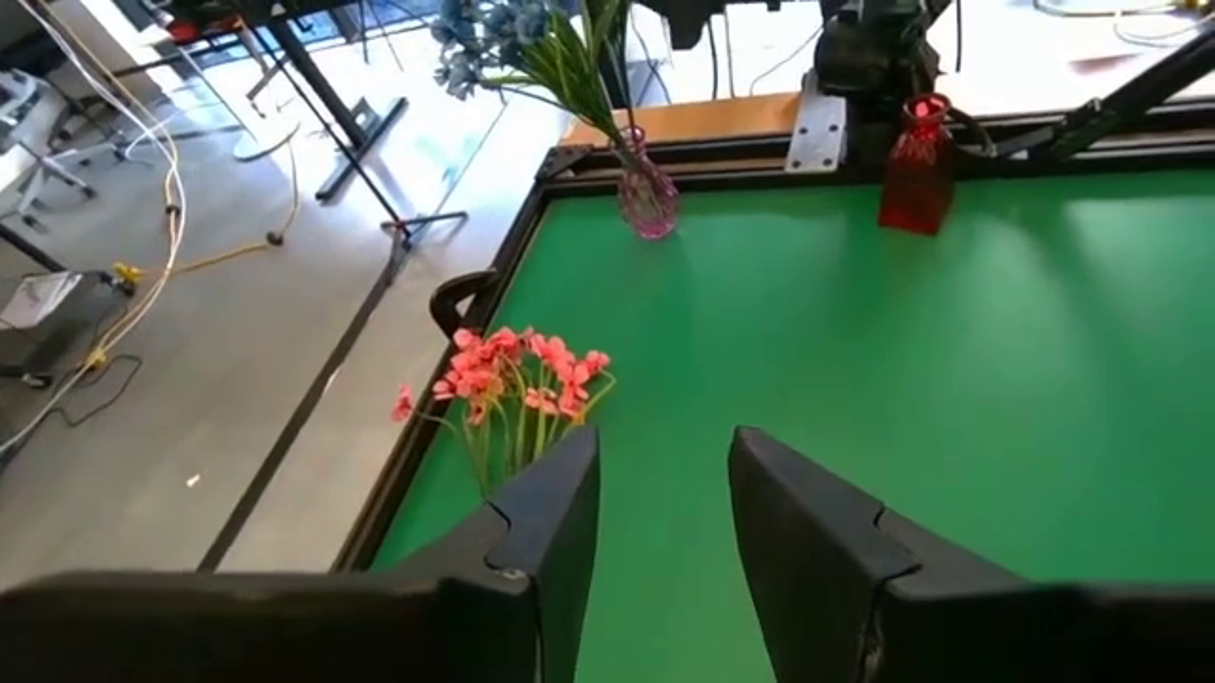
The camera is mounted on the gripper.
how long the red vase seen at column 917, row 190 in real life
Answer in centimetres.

At full length, the red vase seen at column 917, row 190 measures close to 11.1 cm.

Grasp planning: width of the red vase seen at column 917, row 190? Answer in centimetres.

The width across the red vase seen at column 917, row 190 works out to 5.4 cm.

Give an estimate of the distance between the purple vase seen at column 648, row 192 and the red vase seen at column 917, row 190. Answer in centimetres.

The distance of the purple vase seen at column 648, row 192 from the red vase seen at column 917, row 190 is about 23.7 cm.

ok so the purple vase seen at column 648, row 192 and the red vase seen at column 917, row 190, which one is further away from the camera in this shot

In terms of distance to the camera, between the purple vase seen at column 648, row 192 and the red vase seen at column 917, row 190 the larger belongs to the purple vase.

